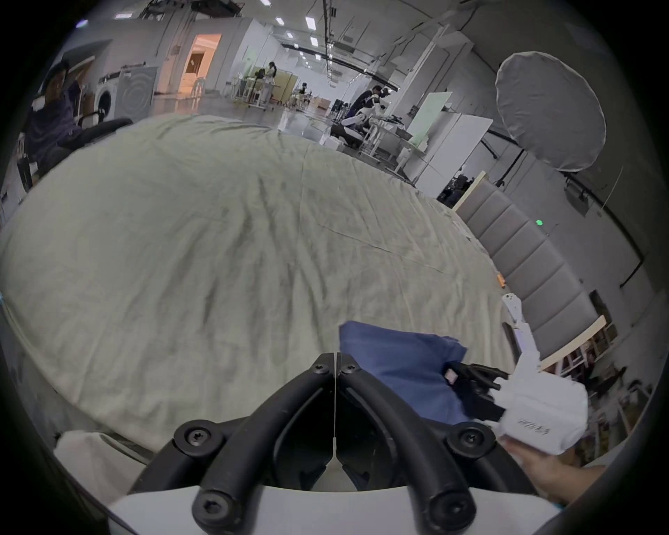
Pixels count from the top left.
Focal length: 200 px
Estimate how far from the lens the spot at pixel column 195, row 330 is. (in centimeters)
16.3
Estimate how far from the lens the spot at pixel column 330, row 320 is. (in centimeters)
24.8
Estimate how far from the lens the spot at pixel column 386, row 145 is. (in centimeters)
462.1
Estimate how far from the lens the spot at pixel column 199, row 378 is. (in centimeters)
13.6
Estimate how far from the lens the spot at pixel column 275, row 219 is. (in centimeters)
32.8
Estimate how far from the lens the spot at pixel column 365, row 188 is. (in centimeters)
64.2
